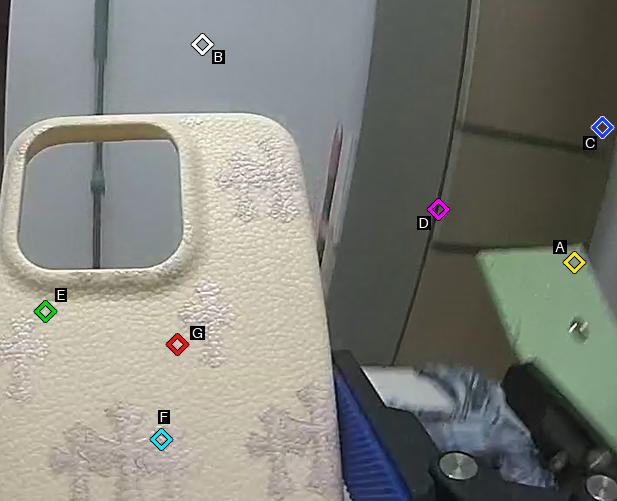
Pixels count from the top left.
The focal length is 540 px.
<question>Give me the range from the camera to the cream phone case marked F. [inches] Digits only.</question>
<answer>3.5</answer>
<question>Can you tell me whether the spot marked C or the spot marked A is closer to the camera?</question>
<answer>spot marked A</answer>
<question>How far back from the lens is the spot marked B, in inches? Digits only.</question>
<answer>49.9</answer>
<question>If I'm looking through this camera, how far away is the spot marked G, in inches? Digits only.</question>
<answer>3.9</answer>
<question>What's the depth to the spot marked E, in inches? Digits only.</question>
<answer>3.8</answer>
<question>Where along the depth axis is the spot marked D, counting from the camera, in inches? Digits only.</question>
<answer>44.2</answer>
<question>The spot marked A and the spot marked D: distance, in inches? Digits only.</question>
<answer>36.4</answer>
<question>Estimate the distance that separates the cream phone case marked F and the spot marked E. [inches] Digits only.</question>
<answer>1.3</answer>
